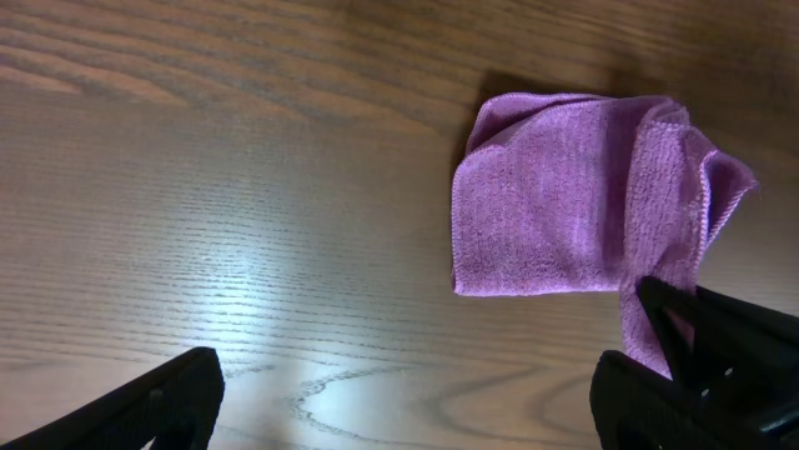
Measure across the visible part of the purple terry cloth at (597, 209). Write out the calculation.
Physical size ≈ 14.4 cm
Edge pixels: (465, 157), (705, 251)
Size in the image = sqrt((705 - 465)^2 + (251 - 157)^2) = 258 px
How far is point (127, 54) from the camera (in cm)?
23.7
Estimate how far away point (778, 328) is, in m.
0.179
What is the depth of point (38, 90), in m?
0.234
